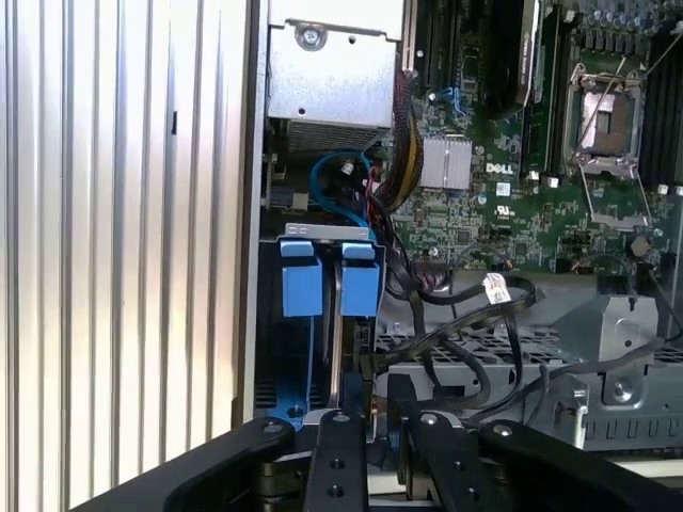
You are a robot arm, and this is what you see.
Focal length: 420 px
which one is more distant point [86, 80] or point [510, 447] Point [86, 80].
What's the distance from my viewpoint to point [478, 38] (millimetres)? About 362 mm.
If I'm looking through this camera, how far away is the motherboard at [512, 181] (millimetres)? About 379 mm.
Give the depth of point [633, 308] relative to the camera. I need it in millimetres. About 317 mm.
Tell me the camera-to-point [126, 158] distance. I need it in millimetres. About 349 mm.
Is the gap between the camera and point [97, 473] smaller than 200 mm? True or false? False.
